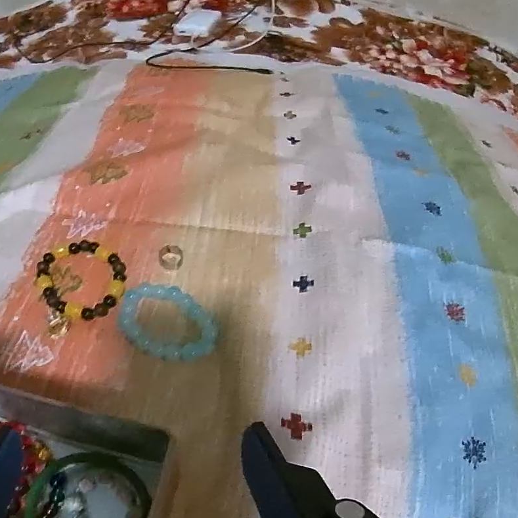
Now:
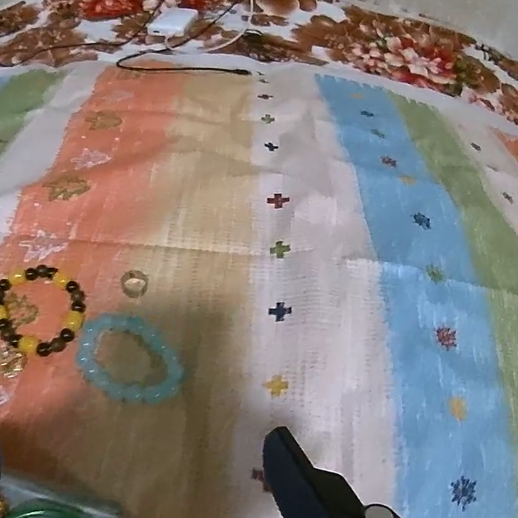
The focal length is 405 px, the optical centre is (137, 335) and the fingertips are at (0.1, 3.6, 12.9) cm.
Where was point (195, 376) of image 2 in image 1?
[228, 338]
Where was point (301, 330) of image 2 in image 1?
[322, 300]
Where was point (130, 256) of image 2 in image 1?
[166, 233]
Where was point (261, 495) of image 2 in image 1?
[290, 441]
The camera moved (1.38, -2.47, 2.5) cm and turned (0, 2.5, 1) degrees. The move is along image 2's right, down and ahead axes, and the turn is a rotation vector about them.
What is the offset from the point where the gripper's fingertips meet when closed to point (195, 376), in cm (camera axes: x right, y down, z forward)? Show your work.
Same point in image 1: (228, 338)
Lens distortion: small
Without the rotation = (228, 338) rotated by (0, -2.5, -1) degrees = (210, 337)
Shift in y = 337 - 376 = -39 px
Pixels from centre = 337 - 335 = 2 px
Depth = (focal length * move down - pixels from centre * move ahead) / shift = (405 * (-2.47) - 2 * 2.5) / (-39) = (-1000.35 - 5) / (-39) = -1005.35 / (-39) = 25.8 cm
Right of the camera = (x - centre x) * depth / focal length = (195 - 137) * 25.8 / 405 = 3.7 cm
Down from the camera = (y - centre y) * depth / focal length = (376 - 335) * 25.8 / 405 = 2.6 cm
From the fingertips = (right, down, depth) - fingertips = (3.7, 2.6, 25.8) - (0.1, 3.6, 12.9) = (3.6, -1.0, 12.9) cm
If I closed now, would that point be between the fingertips? no
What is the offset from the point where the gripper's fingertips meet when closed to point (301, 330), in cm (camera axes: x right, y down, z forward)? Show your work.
Same point in image 1: (322, 300)
Lens distortion: too large to triangulate
Depth by eye ~ 25.4 cm
Right of the camera ~ 10.9 cm
Down from the camera ~ -0.3 cm
From the fingertips = (right, down, depth) - fingertips = (10.9, -0.3, 25.4) - (0.1, 3.6, 12.9) = (10.8, -3.9, 12.5) cm
If I closed now, would that point be between the fingertips? no
